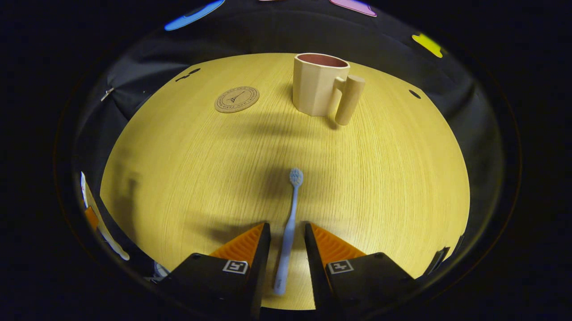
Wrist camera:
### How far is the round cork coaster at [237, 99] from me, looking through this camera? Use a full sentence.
From where the picture was taken, the round cork coaster at [237, 99] is about 241 mm away.

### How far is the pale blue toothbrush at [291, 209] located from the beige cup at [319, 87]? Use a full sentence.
As the crow flies, the pale blue toothbrush at [291, 209] to the beige cup at [319, 87] is 175 mm.

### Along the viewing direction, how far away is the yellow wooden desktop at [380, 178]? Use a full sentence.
The yellow wooden desktop at [380, 178] lies at roughly 162 mm from the camera.

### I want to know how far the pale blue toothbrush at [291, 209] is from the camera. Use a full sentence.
From the look of it, the pale blue toothbrush at [291, 209] is 150 mm from the camera.

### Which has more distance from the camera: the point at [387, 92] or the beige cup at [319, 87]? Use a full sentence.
Between the beige cup at [319, 87] and the point at [387, 92], the one lying at greater depth is the point at [387, 92].

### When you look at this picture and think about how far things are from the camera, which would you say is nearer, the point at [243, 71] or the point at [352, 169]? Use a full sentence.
In the depth comparison of the point at [243, 71] and the point at [352, 169], the closer one is the point at [352, 169].

